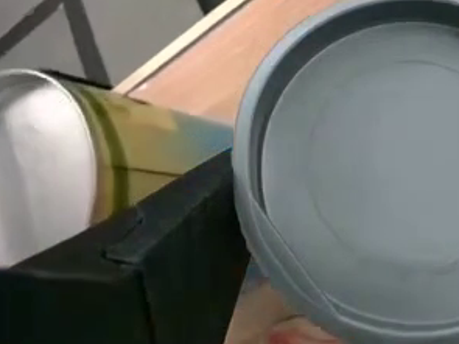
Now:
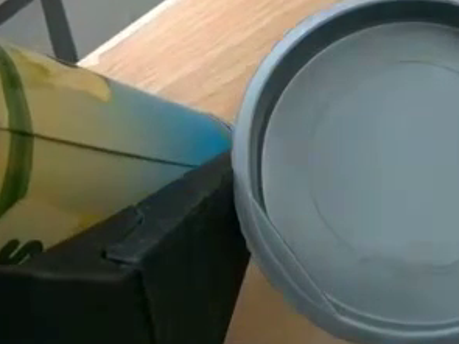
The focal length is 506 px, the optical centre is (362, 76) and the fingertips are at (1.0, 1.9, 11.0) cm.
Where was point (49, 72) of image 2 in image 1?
[129, 112]
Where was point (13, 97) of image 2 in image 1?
[111, 138]
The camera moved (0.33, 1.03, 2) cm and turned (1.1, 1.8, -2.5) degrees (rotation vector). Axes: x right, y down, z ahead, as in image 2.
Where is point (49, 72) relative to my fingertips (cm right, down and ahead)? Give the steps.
In image 1: (129, 112)
Lens distortion: small
Corrected for the turn = (129, 112) rotated by (-1.1, -1.8, 2.5) degrees = (108, 112)
Shift in x = 108 - 49 = 59 px
Pixels from centre = 108 - 362 = -254 px
Depth = (focal length * move right - pixels from centre * move ahead) / shift = (506 * 0.33 - (-254) * 2) / 59 = (166.98 - (-508)) / 59 = 674.98 / 59 = 11.4 cm
Right of the camera = (x - centre x) * depth / focal length = (49 - 362) * 11.4 / 506 = -7.1 cm
Down from the camera = (y - centre y) * depth / focal length = (72 - 76) * 11.4 / 506 = -0.1 cm
From the fingertips = (right, down, depth) - fingertips = (-7.1, -0.1, 11.4) - (1.0, 1.9, 11.0) = (-8.1, -2.0, 0.4) cm
If I closed now, would that point be between the fingertips? no
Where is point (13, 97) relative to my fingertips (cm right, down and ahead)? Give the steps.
In image 1: (111, 138)
Lens distortion: small
Corrected for the turn = (111, 138) rotated by (-1.1, -1.8, 2.5) degrees = (88, 137)
Shift in x = 88 - 13 = 75 px
Pixels from centre = 88 - 362 = -274 px
Depth = (focal length * move right - pixels from centre * move ahead) / shift = (506 * 0.33 - (-274) * 2) / 75 = (166.98 - (-548)) / 75 = 714.98 / 75 = 9.5 cm
Right of the camera = (x - centre x) * depth / focal length = (13 - 362) * 9.5 / 506 = -6.6 cm
Down from the camera = (y - centre y) * depth / focal length = (97 - 76) * 9.5 / 506 = 0.4 cm
From the fingertips = (right, down, depth) - fingertips = (-6.6, 0.4, 9.5) - (1.0, 1.9, 11.0) = (-7.6, -1.5, -1.5) cm
If I closed now, would that point be between the fingertips? no
